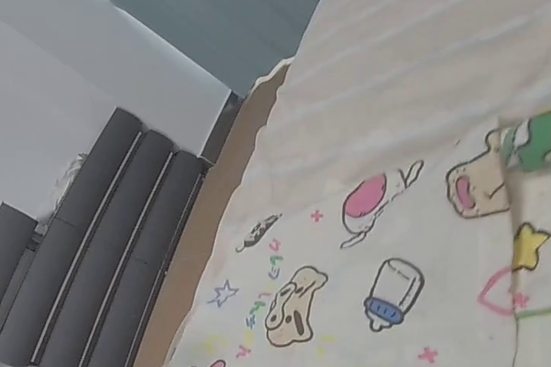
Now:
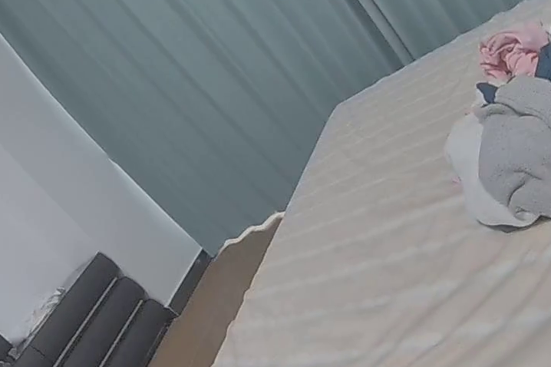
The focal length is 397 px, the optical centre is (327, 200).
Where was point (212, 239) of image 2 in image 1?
[241, 79]
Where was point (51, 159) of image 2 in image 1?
[48, 17]
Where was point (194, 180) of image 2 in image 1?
[212, 12]
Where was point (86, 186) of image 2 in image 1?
[92, 39]
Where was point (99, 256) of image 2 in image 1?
[118, 112]
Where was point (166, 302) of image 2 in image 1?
[198, 152]
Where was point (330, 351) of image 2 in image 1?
[430, 114]
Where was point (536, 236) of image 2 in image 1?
out of view
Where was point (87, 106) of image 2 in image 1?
out of view
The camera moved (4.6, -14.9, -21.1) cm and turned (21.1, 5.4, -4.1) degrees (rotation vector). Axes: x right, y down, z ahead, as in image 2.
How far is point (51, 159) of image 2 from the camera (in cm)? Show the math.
Same point in image 1: (48, 17)
Lens distortion: too large to triangulate
Depth ≈ 179.6 cm
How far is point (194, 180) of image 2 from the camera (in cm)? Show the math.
Same point in image 1: (212, 12)
Lens distortion: too large to triangulate
Depth ≈ 212.6 cm
